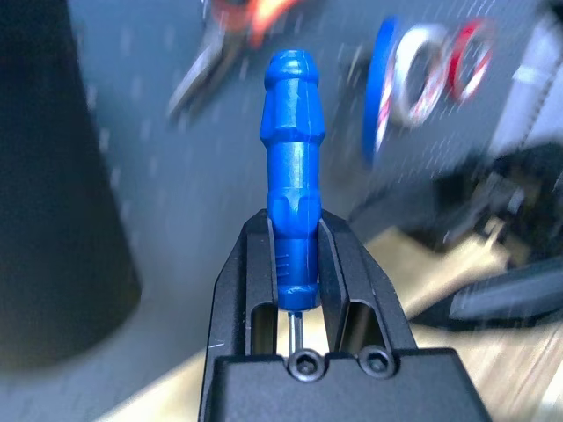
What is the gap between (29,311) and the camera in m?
0.184

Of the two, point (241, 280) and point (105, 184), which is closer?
point (241, 280)

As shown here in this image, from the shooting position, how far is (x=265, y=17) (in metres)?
0.223

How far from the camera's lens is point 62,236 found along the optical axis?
7.04 inches

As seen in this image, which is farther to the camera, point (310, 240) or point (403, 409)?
point (310, 240)

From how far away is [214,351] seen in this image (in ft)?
0.240

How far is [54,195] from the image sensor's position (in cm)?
16.9

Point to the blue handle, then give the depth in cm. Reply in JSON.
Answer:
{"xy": [292, 168], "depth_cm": 11.5}

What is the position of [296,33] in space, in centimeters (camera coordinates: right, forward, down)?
(1.1, 24.9, -13.0)

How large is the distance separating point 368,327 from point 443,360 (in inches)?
0.90

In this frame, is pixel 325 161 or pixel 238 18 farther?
pixel 325 161

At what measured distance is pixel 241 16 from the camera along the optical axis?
21.2cm

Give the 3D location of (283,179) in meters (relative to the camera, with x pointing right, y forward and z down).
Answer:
(0.001, 0.115, -0.011)

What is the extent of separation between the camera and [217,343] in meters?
0.075

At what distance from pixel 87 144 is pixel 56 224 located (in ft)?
0.144

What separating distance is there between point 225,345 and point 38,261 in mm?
151

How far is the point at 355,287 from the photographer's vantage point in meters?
0.088

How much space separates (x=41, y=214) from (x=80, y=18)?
95 millimetres
